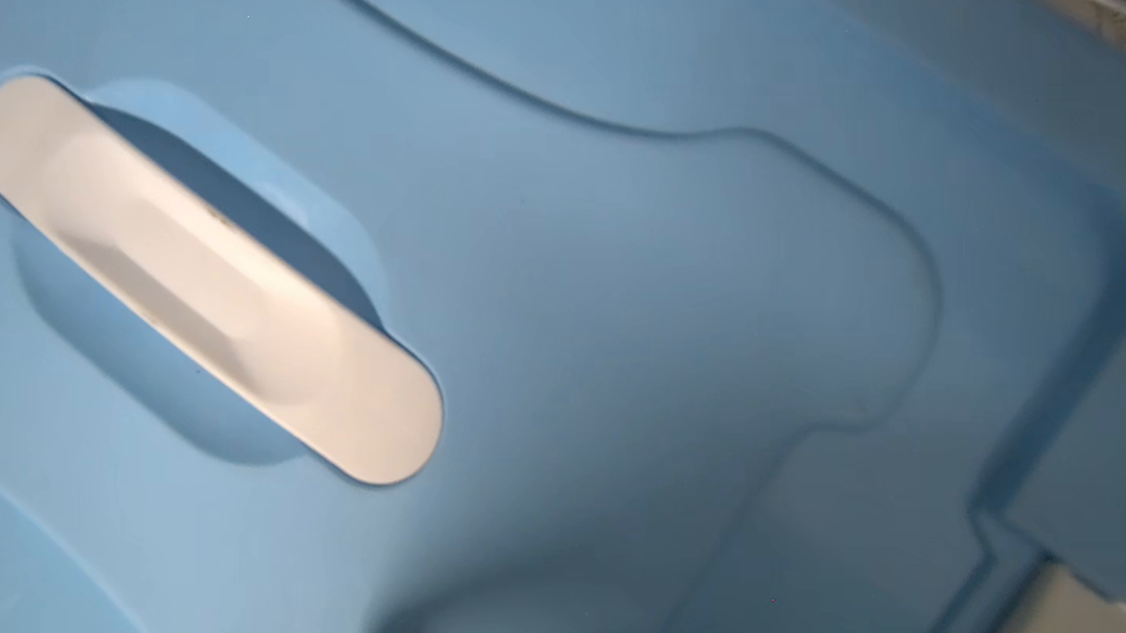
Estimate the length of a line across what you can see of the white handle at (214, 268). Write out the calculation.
Actual size ≈ 2.4 cm
Edges: (164, 335), (243, 232)
Size in pixels = √((243 - 164)² + (335 - 232)²) = 130 px
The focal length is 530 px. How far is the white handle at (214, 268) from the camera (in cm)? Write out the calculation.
Depth = focal length · actual size / size in pixels = 530 · 2.4 / 130 = 9.8 cm
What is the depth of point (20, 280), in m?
0.11
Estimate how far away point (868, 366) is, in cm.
9.0
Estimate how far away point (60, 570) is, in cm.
10.5
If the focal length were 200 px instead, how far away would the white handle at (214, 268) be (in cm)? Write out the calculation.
Depth = focal length · actual size / size in pixels = 200 · 2.4 / 130 = 3.7 cm
